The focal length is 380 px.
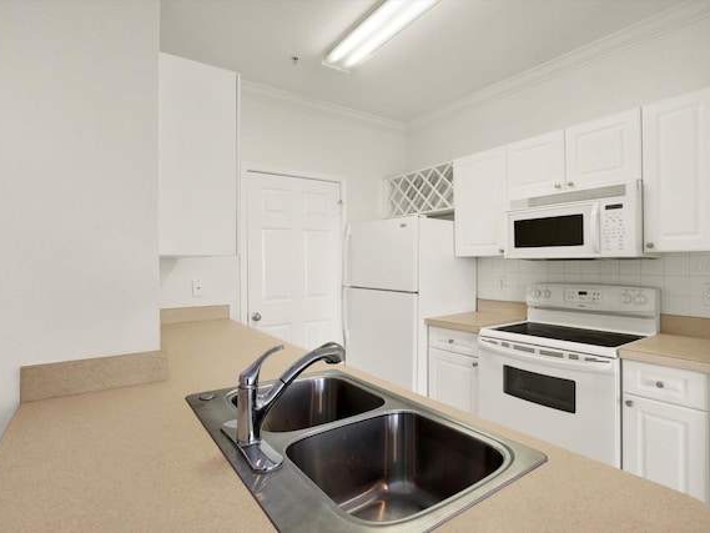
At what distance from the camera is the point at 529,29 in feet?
7.29

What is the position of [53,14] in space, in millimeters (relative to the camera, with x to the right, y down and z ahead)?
(-802, -669, 973)

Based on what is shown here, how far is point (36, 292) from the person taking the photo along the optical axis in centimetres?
95

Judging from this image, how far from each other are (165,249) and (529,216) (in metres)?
2.07

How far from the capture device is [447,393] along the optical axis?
2648 millimetres

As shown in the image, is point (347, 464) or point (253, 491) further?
point (347, 464)

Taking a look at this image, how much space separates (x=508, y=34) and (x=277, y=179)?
5.99 ft

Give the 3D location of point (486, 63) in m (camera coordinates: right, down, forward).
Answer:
(0.88, -1.38, 2.59)

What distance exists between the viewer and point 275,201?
9.79 ft

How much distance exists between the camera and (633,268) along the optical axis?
2300 millimetres

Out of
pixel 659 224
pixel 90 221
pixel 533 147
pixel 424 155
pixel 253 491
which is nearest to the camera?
pixel 253 491

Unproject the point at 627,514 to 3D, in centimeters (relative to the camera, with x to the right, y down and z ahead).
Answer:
(41, 37, 58)

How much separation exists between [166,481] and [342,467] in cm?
39

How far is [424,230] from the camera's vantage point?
9.02ft

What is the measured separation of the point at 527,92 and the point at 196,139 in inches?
95.9

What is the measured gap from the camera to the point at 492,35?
2.27 m

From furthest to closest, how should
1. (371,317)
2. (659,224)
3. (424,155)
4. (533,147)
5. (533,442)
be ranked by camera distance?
(424,155) → (371,317) → (533,147) → (659,224) → (533,442)

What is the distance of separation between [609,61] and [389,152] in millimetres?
1815

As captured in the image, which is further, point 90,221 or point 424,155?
point 424,155

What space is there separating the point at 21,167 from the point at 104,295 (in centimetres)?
38

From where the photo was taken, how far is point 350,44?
2.23 m

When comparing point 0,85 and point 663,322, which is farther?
point 663,322

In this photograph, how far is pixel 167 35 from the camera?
7.25ft
